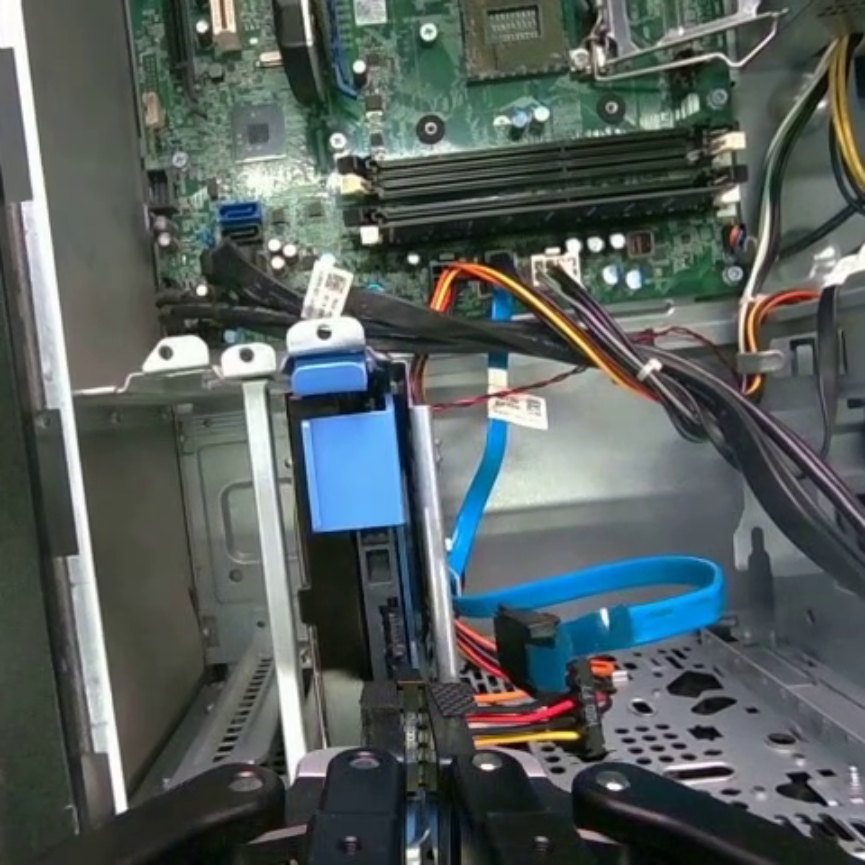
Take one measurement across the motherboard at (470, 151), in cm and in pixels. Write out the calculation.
Real size ~ 24.3 cm
Endpoints: (143, 151), (741, 151)
Size in the image = 741 - 143 = 598 px
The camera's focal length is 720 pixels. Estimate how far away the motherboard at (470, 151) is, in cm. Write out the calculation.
Distance = focal length * real size / size in the image = 720 * 24.3 / 598 = 29.3 cm
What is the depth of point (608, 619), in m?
0.182
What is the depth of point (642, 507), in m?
0.320
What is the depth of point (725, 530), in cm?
31.9
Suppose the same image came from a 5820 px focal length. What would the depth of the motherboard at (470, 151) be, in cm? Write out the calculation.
Distance = focal length * real size / size in the image = 5820 * 24.3 / 598 = 236.5 cm
